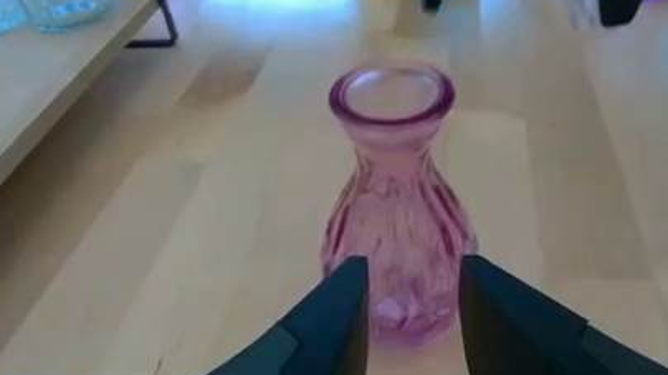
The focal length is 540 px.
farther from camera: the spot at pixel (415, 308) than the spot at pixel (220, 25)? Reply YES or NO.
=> NO.
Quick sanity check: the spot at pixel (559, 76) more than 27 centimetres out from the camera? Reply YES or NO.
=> YES.
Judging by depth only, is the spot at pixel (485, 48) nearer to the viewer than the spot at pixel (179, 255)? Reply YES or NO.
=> NO.
